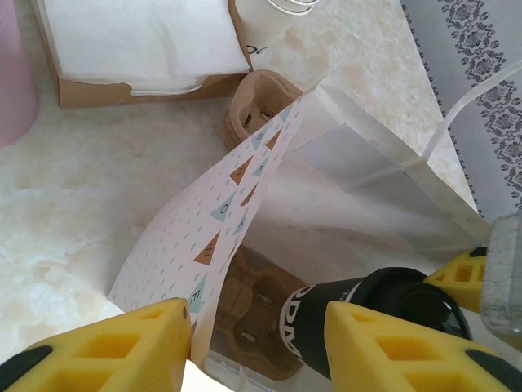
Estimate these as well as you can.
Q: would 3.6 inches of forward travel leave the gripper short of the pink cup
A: Yes
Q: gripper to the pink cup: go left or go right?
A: left
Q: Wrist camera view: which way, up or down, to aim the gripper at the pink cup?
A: up
